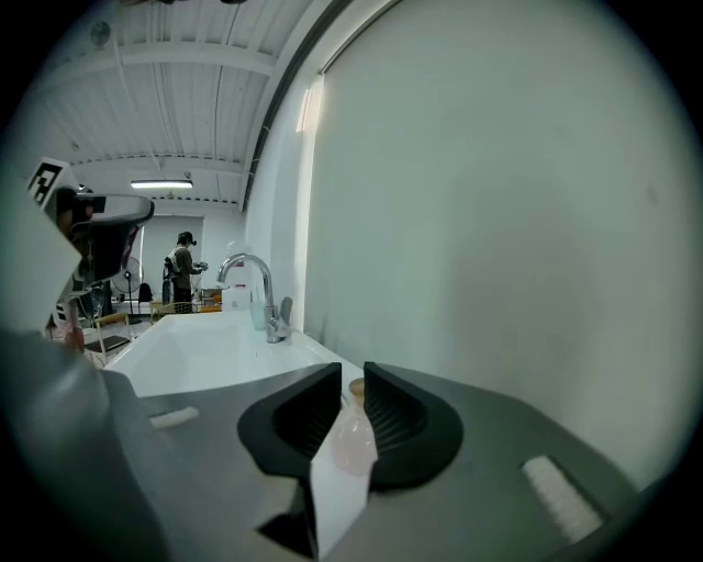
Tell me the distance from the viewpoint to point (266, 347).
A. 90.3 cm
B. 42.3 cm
B
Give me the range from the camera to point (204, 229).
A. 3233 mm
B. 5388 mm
A
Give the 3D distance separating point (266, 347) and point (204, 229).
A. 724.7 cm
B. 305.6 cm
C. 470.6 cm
C
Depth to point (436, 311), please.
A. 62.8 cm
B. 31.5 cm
B
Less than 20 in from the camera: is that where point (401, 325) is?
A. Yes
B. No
A
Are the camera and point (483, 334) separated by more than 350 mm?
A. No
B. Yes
A
